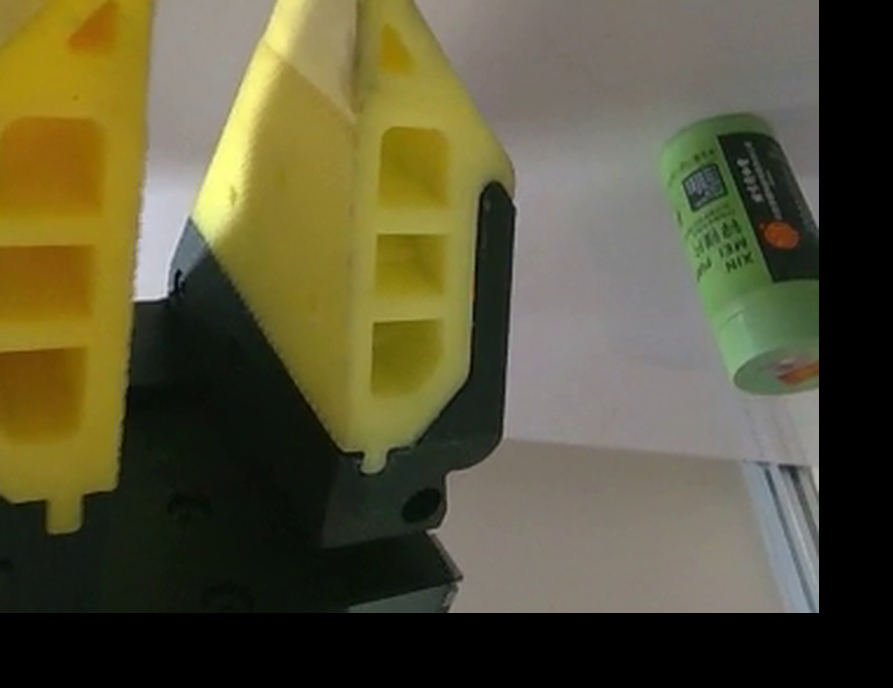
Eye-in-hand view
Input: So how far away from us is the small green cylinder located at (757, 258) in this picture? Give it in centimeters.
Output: 34.9 cm
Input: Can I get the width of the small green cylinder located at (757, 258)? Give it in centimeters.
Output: 4.9 cm
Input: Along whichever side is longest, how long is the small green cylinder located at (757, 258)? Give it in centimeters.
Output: 11.6 cm
